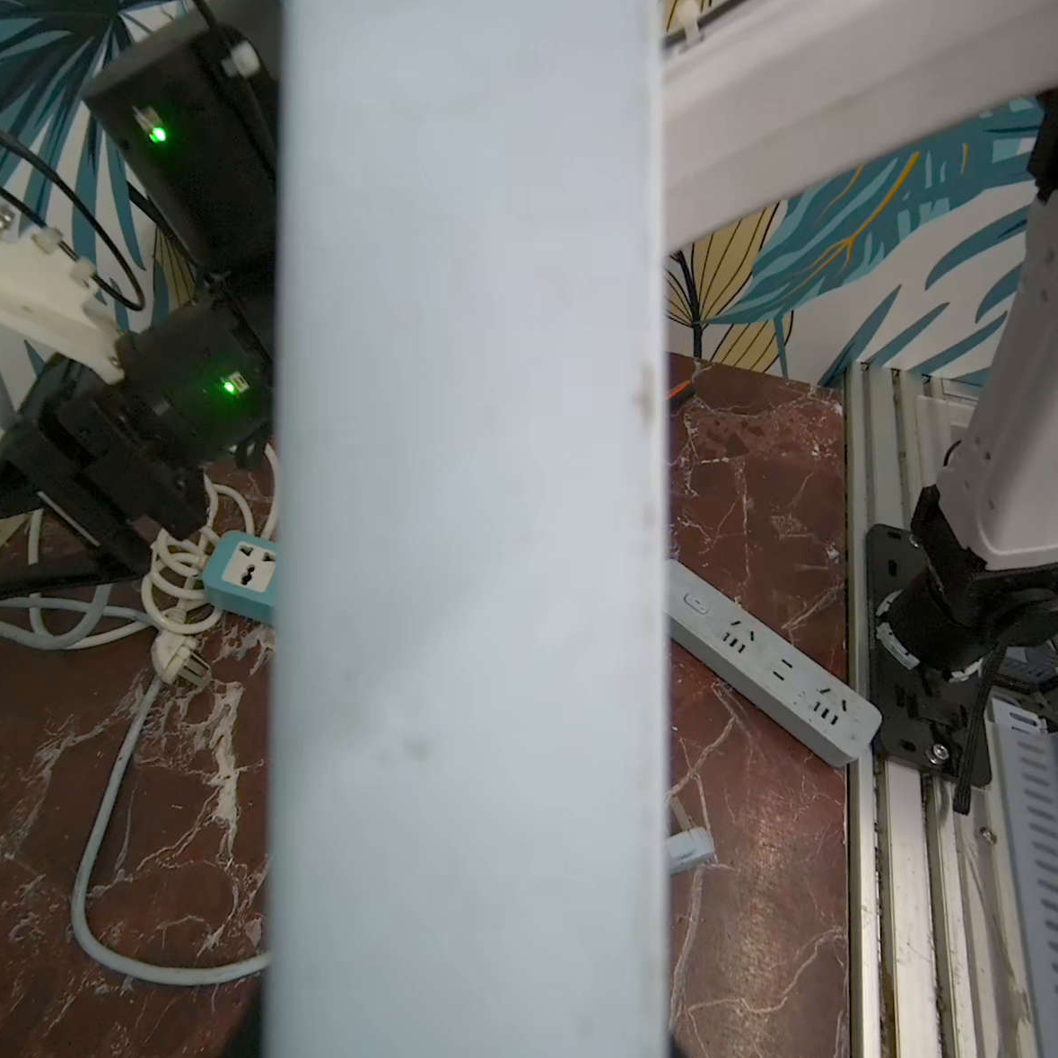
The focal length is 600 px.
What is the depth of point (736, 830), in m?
0.405
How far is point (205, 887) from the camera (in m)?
0.389
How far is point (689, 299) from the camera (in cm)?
68.5
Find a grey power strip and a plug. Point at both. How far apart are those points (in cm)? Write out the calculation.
Grey power strip: at (749, 655), depth ~ 44.6 cm
Plug: at (175, 648), depth ~ 45.6 cm
Offset across the image ~ 42.9 cm
Depth offset = 45.6 - 44.6 = 1.0 cm
Total distance = sqrt(offset across the image**2 + depth offset**2) = sqrt(42.9**2 + 1.0**2) = 42.9 cm
